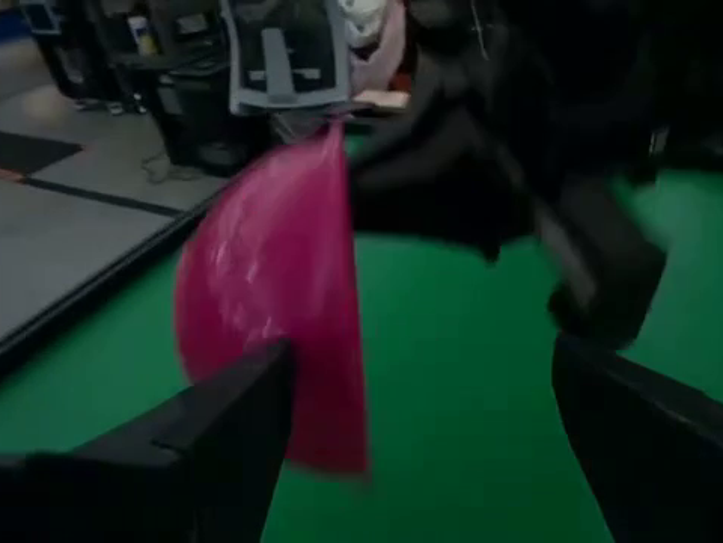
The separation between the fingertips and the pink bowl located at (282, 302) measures 0.037 m.
